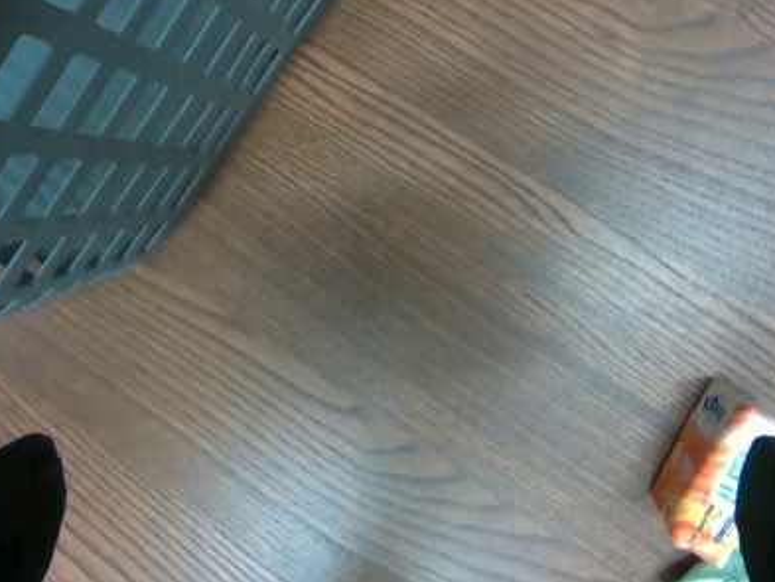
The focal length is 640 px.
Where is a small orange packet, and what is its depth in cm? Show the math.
Pixel: (697, 482)
Endpoints: (675, 545), (755, 409)
Size in the image = √((755 − 675)² + (545 − 409)²) = 158 px
Actual size ≈ 7.4 cm
Depth = focal length × actual size / size in the image = 640 × 7.4 / 158 = 30.0 cm
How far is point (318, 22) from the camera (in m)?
0.369
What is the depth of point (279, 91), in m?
0.375
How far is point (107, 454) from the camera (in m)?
0.405
